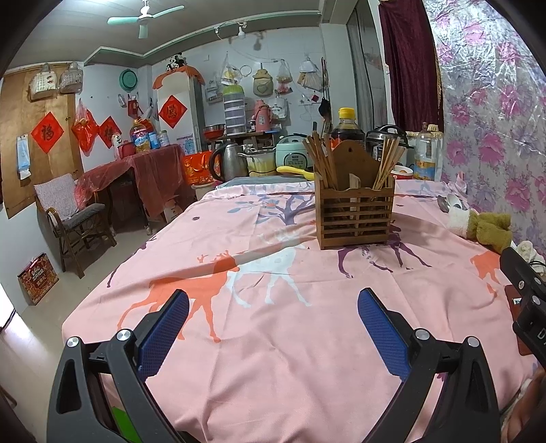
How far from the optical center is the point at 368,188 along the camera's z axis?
0.336m

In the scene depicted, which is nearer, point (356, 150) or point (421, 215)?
point (356, 150)

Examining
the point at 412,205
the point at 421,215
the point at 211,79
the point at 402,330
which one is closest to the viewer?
the point at 402,330

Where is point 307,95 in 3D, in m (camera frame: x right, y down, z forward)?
(0.407, -1.646, 2.112)

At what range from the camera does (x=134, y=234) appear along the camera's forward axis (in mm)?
1817

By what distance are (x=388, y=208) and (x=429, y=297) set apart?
0.186 meters

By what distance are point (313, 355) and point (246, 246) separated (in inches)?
10.16

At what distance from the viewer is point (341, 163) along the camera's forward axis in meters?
0.372

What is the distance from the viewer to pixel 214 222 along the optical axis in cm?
53.6

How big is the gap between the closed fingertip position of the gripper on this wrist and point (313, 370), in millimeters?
127

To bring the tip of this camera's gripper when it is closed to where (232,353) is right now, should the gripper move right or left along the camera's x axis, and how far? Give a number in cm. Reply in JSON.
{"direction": "left", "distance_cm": 4.6}

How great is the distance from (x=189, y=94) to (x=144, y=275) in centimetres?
247.3

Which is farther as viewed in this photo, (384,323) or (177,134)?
(177,134)

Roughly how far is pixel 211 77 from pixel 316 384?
302.3 cm

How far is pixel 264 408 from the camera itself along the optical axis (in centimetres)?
14.4

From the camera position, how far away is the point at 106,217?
5.310ft

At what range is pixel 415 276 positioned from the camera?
280 mm

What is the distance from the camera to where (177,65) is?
177.0 cm

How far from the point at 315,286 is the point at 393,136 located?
99.6 cm

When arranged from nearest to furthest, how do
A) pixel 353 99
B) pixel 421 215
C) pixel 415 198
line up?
pixel 421 215 → pixel 415 198 → pixel 353 99

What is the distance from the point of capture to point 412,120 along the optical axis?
2.774 ft

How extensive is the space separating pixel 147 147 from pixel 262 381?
1.996 m

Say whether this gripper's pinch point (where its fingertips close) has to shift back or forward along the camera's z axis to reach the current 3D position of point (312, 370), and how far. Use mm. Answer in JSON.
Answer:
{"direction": "forward", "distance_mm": 50}

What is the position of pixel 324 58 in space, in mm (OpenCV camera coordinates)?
(597, -2051, 1789)

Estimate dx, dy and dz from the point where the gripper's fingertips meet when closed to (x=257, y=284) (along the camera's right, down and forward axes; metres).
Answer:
(-0.026, 0.046, 0.187)

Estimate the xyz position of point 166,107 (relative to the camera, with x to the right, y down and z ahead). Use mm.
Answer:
(-1338, -1551, 2030)

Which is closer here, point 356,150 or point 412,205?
point 356,150
